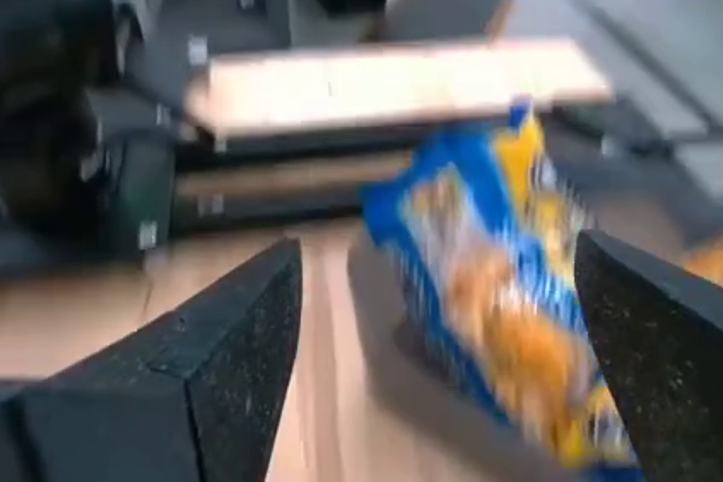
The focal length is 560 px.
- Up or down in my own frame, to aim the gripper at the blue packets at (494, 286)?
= down
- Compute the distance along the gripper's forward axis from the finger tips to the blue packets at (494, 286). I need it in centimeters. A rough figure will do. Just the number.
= 11
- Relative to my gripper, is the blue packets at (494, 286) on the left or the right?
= right
